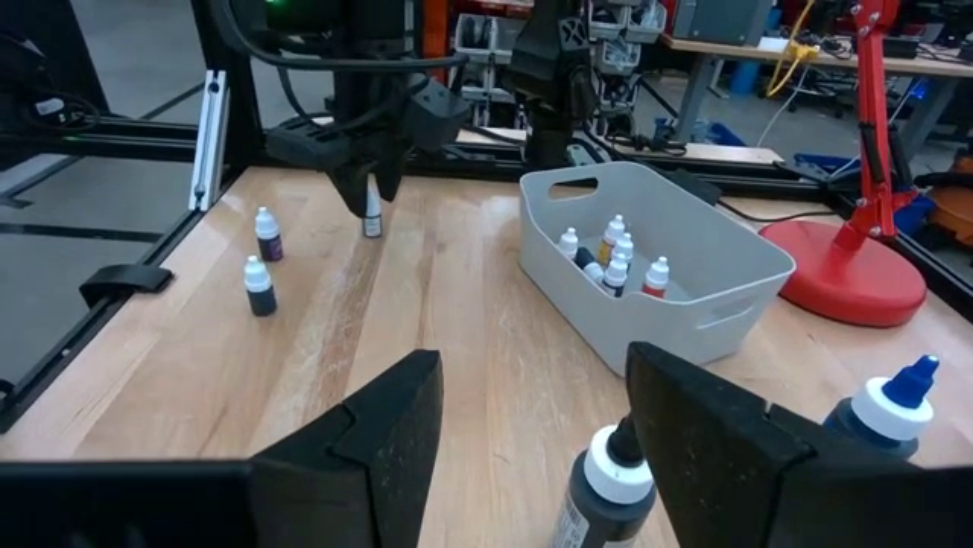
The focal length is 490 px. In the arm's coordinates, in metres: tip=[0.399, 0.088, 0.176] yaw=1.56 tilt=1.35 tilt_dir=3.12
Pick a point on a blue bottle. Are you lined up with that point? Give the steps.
Blue bottle: pixel (891, 411)
Going straight down, the gripper lands: below the image
Gap right in the image ≈ 0.175 m
Gap up in the image ≈ 0.069 m
Image right, in the arm's axes = (cos(yaw), sin(yaw)) = (cos(1.56), sin(1.56)) = (0.011, 1.000)
Image up, in the arm's axes = (-sin(yaw), cos(yaw)) = (-1.000, 0.011)
Move = gap right · image right + gap up · image up = 0.175 · (0.011, 1.000) + 0.069 · (-1.000, 0.011) = (-0.067, 0.176) m
New position = tip + move = (0.399, 0.088) + (-0.067, 0.176) = (0.332, 0.264) m
Length of the move = √((-0.067)² + 0.176²) = 0.188 m
Lined up (within 0.02 m)? 0.188 ≥ 0.02, so no
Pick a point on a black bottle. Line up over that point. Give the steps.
Black bottle: pixel (605, 490)
Going straight down, the gripper lands: below the image
Gap right in the image ≈ 0.039 m
Gap up in the image ≈ 0.031 m
Image right, in the arm's axes = (cos(yaw), sin(yaw)) = (cos(1.56), sin(1.56)) = (0.011, 1.000)
Image up, in the arm's axes = (-sin(yaw), cos(yaw)) = (-1.000, 0.011)
Move = gap right · image right + gap up · image up = 0.039 · (0.011, 1.000) + 0.031 · (-1.000, 0.011) = (-0.031, 0.039) m
New position = tip + move = (0.399, 0.088) + (-0.031, 0.039) = (0.368, 0.127) m
Length of the move = √((-0.031)² + 0.039²) = 0.050 m
Lined up before moving (within 0.02 m)? 0.050 ≥ 0.02, so no
